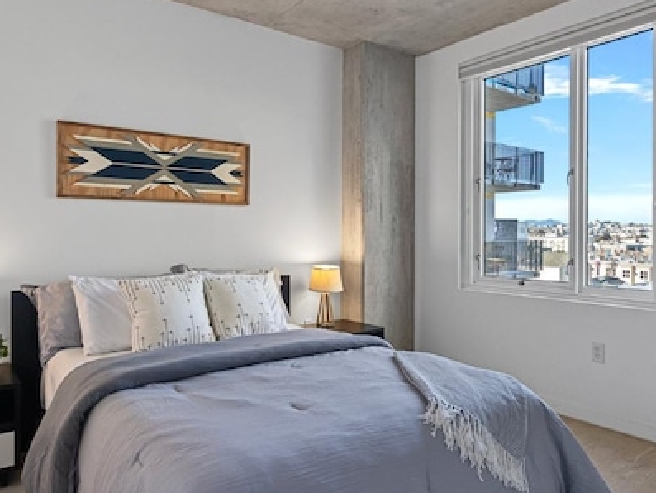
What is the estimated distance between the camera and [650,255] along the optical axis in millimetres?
3323

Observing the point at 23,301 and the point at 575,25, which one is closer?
the point at 23,301

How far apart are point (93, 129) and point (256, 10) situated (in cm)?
141

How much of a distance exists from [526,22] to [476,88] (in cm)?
58

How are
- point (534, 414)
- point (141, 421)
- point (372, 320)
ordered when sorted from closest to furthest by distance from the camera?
point (141, 421) < point (534, 414) < point (372, 320)

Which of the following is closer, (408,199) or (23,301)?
(23,301)

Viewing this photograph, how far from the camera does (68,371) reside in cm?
241

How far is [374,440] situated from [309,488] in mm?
290

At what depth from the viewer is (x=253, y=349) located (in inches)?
92.7

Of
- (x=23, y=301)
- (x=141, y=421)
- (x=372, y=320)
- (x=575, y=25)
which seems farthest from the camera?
(x=372, y=320)

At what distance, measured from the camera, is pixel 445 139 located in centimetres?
443

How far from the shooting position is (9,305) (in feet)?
9.49

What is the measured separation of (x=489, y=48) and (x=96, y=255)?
10.4 feet

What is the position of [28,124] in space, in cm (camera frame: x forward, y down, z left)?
(299, -69, 171)

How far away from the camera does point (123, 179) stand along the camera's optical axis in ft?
10.9

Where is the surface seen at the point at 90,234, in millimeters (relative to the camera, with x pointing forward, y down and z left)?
(3196, -75, 1451)

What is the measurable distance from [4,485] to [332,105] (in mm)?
3382

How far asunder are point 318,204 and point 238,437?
293 cm

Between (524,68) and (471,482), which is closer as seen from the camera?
(471,482)

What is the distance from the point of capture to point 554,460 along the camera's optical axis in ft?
7.01

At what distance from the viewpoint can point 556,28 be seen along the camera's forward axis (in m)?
3.71

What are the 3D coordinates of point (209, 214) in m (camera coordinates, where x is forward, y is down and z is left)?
(3.70, -0.22, 0.83)

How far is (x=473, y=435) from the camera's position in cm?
185
